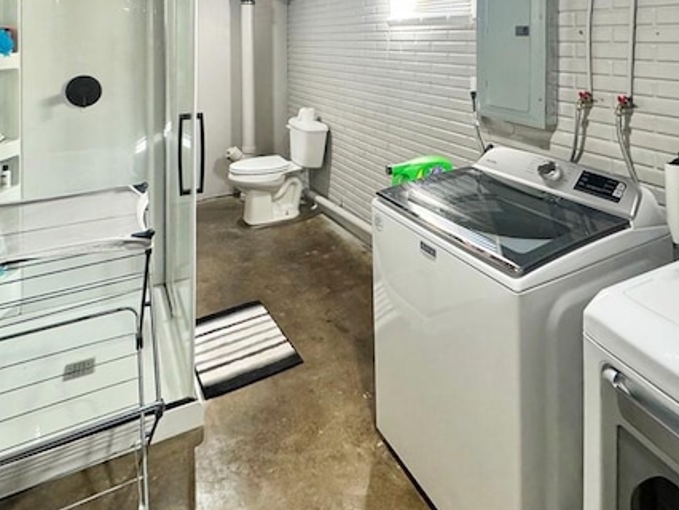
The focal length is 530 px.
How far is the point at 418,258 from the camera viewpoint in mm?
1601

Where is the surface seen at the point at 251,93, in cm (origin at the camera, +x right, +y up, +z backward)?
(-80, 147, -469)

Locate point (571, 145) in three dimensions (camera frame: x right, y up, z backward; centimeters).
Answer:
(94, 45, -209)

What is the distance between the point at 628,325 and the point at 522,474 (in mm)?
530

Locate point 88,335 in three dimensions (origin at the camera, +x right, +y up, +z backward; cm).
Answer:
(-122, -38, -266)

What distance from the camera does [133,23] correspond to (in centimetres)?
269

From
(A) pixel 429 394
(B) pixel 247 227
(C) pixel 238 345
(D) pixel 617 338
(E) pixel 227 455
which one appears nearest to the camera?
(D) pixel 617 338

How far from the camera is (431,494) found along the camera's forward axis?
5.77ft

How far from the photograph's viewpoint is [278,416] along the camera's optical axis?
7.35 ft

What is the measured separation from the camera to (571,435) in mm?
1397

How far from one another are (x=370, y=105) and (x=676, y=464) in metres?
3.09

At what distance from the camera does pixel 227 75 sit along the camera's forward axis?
4779 mm

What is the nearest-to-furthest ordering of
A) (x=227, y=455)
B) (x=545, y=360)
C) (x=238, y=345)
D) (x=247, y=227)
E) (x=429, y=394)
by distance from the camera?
(x=545, y=360) → (x=429, y=394) → (x=227, y=455) → (x=238, y=345) → (x=247, y=227)

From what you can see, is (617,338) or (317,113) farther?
(317,113)

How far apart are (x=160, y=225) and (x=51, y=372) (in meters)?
0.94

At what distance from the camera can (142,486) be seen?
5.13 feet

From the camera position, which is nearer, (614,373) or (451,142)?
(614,373)

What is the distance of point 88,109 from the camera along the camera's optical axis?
272 centimetres

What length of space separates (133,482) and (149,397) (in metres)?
0.38

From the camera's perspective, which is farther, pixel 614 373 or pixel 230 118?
pixel 230 118

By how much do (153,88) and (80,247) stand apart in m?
1.71

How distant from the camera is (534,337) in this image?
1275mm

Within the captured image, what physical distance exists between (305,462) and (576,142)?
1610 mm
